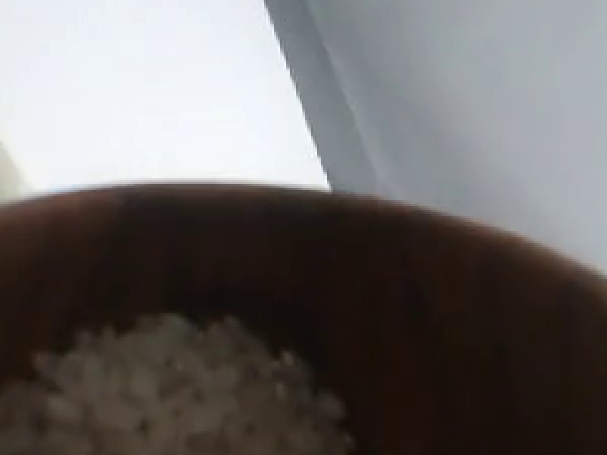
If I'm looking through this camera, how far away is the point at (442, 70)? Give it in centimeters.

40.0 centimeters

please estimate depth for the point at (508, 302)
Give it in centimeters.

11.3 centimeters

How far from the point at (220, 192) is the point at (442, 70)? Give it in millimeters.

292 millimeters

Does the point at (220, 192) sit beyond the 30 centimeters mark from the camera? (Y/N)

N

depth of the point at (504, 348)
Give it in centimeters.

11.4 centimeters

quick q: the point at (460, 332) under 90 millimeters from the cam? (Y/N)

N

